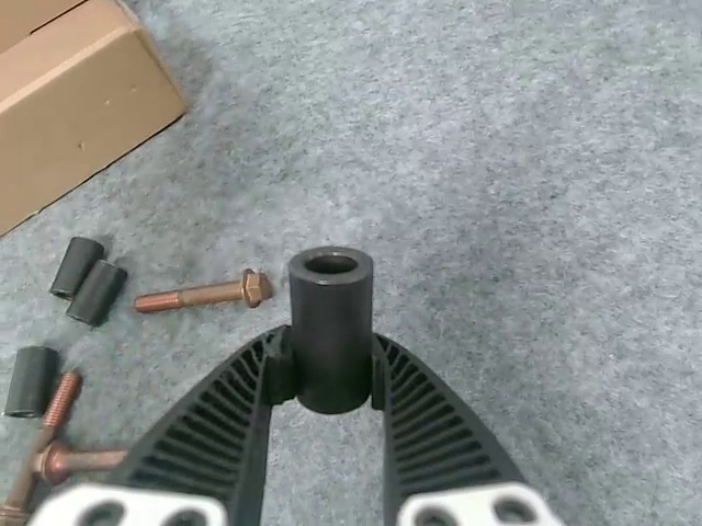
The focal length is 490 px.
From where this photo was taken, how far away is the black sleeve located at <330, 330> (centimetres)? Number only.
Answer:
11.2
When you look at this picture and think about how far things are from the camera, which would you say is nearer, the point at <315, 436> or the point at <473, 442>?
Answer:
point at <473, 442>
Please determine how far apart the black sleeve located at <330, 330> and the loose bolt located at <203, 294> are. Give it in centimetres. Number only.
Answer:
16.6
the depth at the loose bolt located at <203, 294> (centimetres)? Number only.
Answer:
26.0
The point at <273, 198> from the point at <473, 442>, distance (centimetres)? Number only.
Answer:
22.5
